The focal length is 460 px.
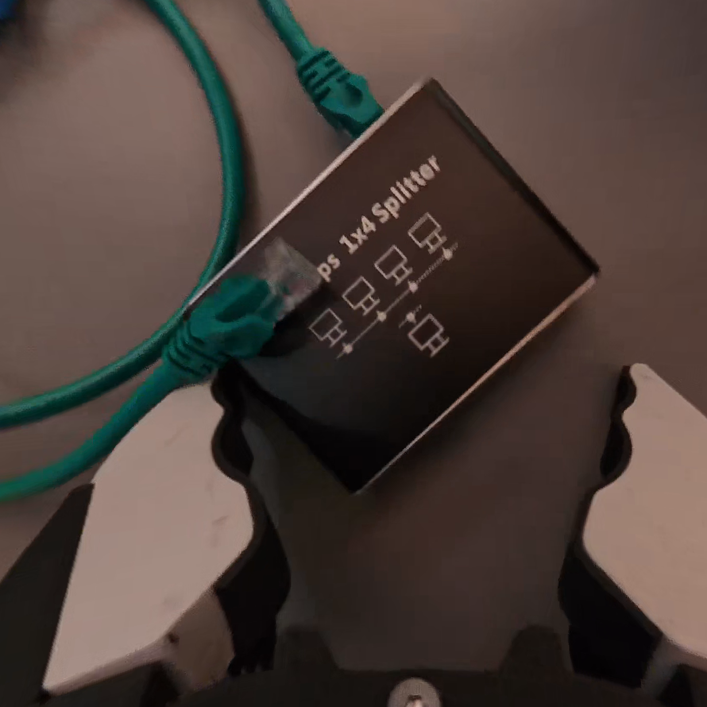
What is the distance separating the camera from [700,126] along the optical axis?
12.4 centimetres

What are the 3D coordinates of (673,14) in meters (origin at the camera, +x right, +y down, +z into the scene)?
(0.094, -0.097, 0.125)

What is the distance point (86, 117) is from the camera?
15.7cm

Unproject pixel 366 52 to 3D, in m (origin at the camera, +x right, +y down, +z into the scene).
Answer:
(0.007, -0.086, 0.142)

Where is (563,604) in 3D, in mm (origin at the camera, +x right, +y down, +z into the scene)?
(36, 42, 69)

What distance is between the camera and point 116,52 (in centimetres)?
15.5

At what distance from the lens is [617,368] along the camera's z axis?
127 millimetres

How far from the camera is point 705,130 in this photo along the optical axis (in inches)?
4.86

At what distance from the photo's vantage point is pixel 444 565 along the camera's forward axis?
0.448 feet

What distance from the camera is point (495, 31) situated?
13.5 cm

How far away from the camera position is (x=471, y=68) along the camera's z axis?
136 millimetres

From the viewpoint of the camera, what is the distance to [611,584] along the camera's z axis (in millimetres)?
58

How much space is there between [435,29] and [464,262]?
79mm
